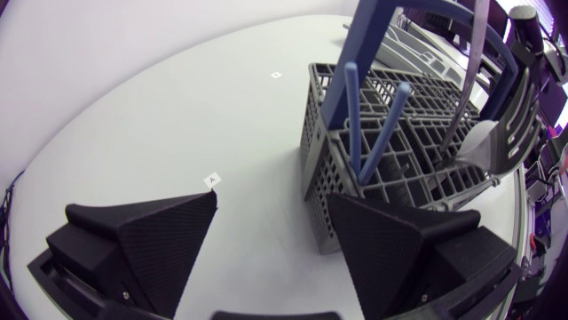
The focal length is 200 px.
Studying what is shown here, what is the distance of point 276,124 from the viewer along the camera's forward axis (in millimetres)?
286

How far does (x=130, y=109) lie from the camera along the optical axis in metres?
0.306

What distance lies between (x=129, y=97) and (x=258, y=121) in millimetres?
290

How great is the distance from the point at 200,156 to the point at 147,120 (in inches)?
5.35

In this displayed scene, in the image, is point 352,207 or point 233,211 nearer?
point 352,207

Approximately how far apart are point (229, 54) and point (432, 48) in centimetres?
88.7

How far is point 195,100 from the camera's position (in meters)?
0.319

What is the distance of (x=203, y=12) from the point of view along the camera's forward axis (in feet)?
1.397

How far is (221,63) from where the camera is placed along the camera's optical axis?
39.4 cm

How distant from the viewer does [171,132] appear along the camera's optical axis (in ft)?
0.895

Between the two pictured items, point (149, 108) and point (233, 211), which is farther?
point (149, 108)

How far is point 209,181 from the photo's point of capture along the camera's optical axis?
227 millimetres

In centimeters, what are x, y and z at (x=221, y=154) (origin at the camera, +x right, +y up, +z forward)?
(-7.0, -1.2, 25.2)

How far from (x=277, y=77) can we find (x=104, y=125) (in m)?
0.353

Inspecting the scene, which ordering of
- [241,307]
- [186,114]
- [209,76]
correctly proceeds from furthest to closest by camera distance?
[209,76]
[186,114]
[241,307]

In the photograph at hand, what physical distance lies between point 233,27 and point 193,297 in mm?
634

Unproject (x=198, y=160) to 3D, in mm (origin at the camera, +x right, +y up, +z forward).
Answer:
(-99, -20, 245)

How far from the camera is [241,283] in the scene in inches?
6.28

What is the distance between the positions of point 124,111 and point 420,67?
2.257 feet

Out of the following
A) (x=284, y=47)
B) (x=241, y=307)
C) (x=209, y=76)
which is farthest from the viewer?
(x=284, y=47)

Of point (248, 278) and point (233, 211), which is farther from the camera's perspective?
point (233, 211)

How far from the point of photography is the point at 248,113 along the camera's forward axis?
30.0 cm

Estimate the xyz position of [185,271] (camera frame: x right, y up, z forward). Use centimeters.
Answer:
(-3.9, -5.4, 6.7)
